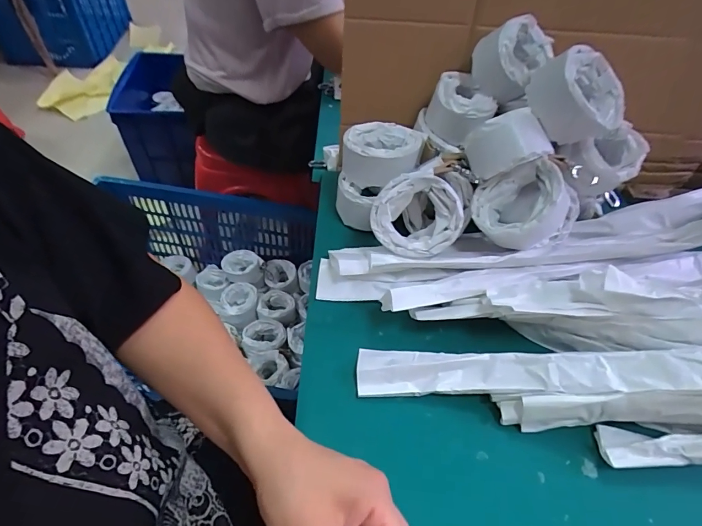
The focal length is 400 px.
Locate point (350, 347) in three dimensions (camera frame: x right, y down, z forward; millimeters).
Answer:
(0, 91, 427)

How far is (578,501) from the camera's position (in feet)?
1.156

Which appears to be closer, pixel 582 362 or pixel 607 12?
pixel 582 362

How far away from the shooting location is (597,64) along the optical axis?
42.3 centimetres

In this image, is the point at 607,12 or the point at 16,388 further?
the point at 607,12

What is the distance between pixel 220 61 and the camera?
0.827 m

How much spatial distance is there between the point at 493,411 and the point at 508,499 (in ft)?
0.249

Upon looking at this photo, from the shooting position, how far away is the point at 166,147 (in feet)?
4.554

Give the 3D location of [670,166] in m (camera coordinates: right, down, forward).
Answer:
(0.519, -0.156, 0.642)

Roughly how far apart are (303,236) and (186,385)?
769mm

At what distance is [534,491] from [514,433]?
49mm

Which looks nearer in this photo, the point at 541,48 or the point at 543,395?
the point at 543,395

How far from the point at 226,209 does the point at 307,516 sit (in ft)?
3.051

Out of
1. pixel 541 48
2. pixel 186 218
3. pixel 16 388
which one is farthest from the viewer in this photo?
pixel 186 218

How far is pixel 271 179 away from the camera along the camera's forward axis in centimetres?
102.2

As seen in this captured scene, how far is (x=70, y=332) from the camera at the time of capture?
20.2 centimetres

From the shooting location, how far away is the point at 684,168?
64.1cm

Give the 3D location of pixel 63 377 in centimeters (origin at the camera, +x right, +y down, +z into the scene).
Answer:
(-14.6, 5.8, 20.1)

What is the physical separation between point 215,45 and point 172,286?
0.694 m

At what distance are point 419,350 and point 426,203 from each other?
18.6 centimetres

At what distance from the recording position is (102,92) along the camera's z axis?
2302 millimetres

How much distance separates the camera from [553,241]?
20.33 inches

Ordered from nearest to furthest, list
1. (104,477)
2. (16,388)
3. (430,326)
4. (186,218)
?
(16,388) < (104,477) < (430,326) < (186,218)
